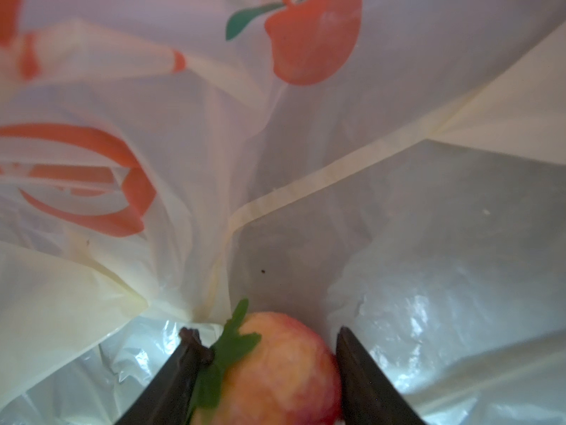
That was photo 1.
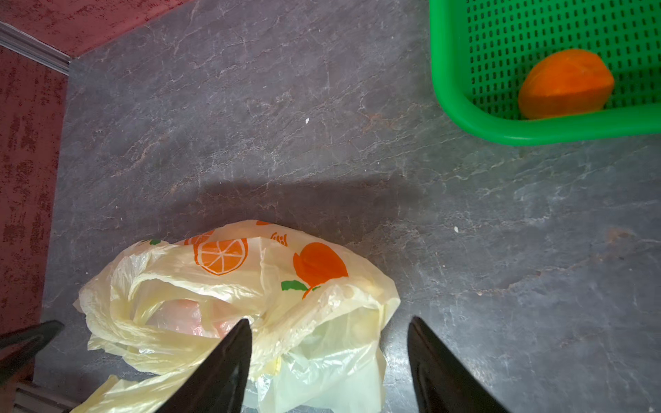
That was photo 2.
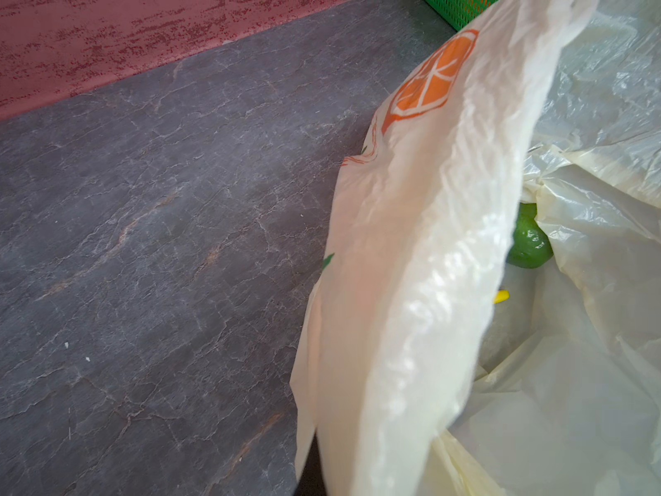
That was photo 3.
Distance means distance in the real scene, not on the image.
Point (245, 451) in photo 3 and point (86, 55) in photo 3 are 563 millimetres apart.
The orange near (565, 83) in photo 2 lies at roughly 195 millimetres from the camera.
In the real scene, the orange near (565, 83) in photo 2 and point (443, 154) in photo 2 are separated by 107 millimetres, point to point.
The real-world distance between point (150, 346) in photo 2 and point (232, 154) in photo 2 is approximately 258 millimetres.
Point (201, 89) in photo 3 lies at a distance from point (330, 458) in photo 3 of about 497 millimetres.
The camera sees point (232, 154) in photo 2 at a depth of 376 millimetres.
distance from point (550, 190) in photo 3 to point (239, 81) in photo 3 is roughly 432 millimetres
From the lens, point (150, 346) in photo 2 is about 199 millimetres away.
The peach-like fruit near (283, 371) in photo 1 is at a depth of 76 millimetres.
